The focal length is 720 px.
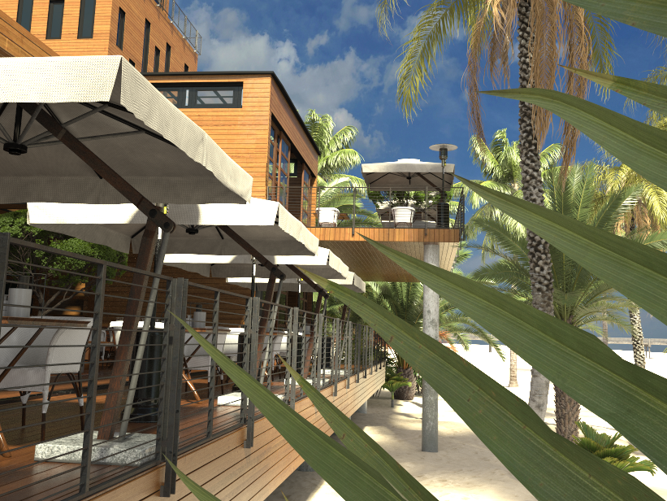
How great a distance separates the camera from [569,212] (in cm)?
1483

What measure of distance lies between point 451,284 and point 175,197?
546cm

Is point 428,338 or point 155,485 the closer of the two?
point 428,338

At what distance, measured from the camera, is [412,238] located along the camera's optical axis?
1690cm

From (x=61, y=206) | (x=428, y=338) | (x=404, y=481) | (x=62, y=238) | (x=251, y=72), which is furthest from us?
(x=251, y=72)

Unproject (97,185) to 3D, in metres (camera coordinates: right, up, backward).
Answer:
(-1.84, 0.50, -5.62)

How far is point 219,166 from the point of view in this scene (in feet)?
15.1

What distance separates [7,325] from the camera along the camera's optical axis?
2.47 meters

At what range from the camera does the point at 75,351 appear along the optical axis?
194 inches

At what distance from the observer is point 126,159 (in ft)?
17.6

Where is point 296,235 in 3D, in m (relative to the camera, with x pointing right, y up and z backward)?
(-0.37, 0.15, -7.25)

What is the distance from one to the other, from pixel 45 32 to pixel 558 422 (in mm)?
23463

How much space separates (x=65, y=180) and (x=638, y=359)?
20.3m

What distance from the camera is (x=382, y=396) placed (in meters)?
33.0

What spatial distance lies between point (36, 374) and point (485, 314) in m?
4.90

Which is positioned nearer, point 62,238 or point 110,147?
point 110,147

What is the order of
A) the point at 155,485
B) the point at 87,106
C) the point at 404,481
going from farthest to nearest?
the point at 87,106
the point at 155,485
the point at 404,481

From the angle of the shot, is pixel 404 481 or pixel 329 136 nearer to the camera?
pixel 404 481

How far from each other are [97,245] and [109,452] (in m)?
8.33

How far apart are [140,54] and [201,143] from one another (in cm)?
2793

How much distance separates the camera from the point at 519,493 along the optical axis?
11.9 meters

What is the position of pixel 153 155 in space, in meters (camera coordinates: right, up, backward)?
(-1.32, 0.69, -5.26)

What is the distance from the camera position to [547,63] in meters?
12.6
